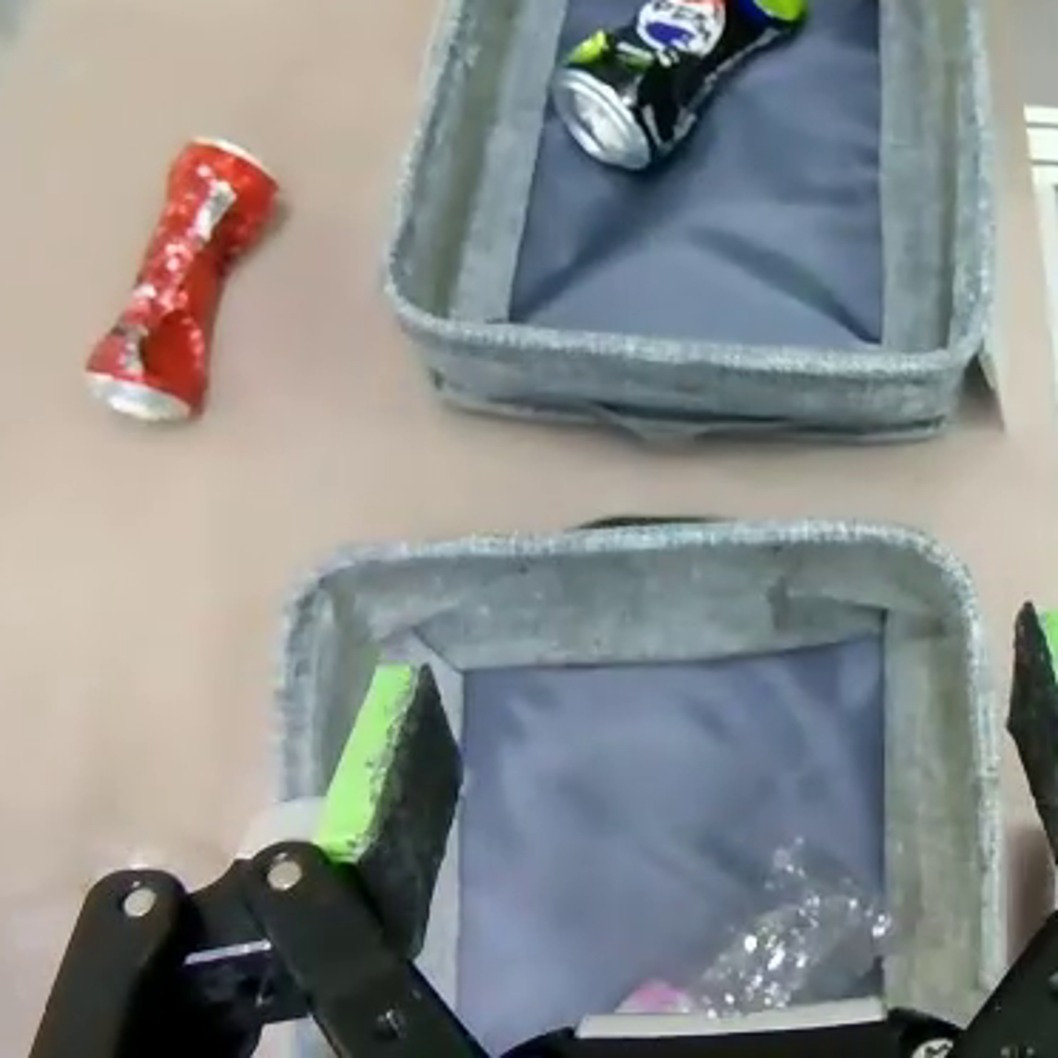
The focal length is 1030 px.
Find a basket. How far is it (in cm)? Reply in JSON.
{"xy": [684, 373], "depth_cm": 35.9}
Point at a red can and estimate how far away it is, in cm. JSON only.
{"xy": [186, 277], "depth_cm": 41.5}
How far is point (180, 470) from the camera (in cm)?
42.7
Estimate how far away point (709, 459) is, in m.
0.419
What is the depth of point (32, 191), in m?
0.489
